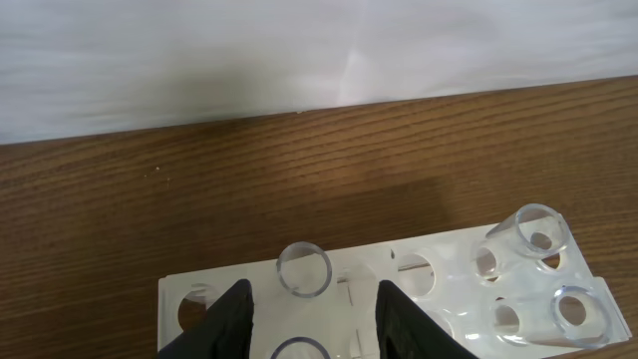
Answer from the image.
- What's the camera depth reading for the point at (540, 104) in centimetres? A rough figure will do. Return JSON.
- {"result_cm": 30}
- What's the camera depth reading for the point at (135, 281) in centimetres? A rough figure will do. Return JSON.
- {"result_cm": 21}
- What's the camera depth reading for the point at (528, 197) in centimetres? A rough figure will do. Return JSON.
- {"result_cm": 26}
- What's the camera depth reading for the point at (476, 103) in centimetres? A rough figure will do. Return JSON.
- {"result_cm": 29}
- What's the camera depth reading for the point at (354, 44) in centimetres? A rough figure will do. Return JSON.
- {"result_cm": 22}
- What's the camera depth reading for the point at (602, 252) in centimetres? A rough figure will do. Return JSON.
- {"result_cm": 24}
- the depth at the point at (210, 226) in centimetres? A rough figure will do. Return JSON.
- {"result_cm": 23}
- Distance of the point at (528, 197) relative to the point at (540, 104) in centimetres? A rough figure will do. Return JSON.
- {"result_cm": 10}
